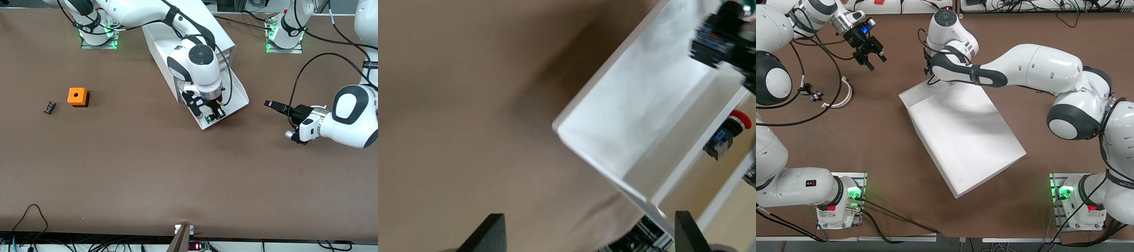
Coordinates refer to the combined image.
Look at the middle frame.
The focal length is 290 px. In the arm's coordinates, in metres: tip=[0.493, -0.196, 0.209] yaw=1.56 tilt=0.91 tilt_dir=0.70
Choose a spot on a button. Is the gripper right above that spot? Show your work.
Button: pixel (737, 1)
Where the gripper would land: (462, 66)
Error right in the picture ≈ 0.262 m
Error up in the picture ≈ 0.034 m
Picture right, in the arm's axes = (cos(yaw), sin(yaw)) = (cos(1.56), sin(1.56)) = (0.011, 1.000)
Picture up, in the arm's axes = (-sin(yaw), cos(yaw)) = (-1.000, 0.011)
Move = error right · picture right + error up · picture up = 0.262 · (0.011, 1.000) + 0.034 · (-1.000, 0.011) = (-0.031, 0.262) m
Goal = tip + move = (0.493, -0.196) + (-0.031, 0.262) = (0.462, 0.066) m
Length of the move = √((-0.031)² + 0.262²) = 0.264 m
Lined up (within 0.02 m)? 0.264 ≥ 0.02, so no
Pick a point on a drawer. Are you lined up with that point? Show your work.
Drawer: pixel (646, 99)
Where the gripper would land: (462, 66)
Error right in the picture ≈ 0.192 m
Error up in the picture ≈ -0.103 m
Picture right, in the arm's axes = (cos(yaw), sin(yaw)) = (cos(1.56), sin(1.56)) = (0.011, 1.000)
Picture up, in the arm's axes = (-sin(yaw), cos(yaw)) = (-1.000, 0.011)
Move = error right · picture right + error up · picture up = 0.192 · (0.011, 1.000) + (-0.103) · (-1.000, 0.011) = (0.105, 0.191) m
Goal = tip + move = (0.493, -0.196) + (0.105, 0.191) = (0.598, -0.005) m
Length of the move = √(0.105² + 0.191²) = 0.218 m
Lined up (within 0.02 m)? 0.218 ≥ 0.02, so no
